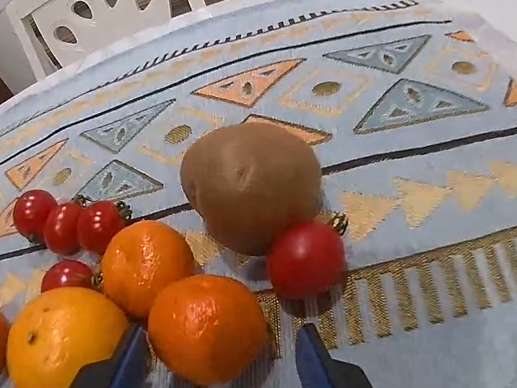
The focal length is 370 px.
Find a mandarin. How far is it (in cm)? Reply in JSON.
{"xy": [207, 328], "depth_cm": 11.5}
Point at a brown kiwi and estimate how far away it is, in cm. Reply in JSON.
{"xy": [252, 186], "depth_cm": 13.2}
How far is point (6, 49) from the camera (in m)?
1.505
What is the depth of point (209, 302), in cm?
11.8
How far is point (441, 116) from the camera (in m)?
0.167
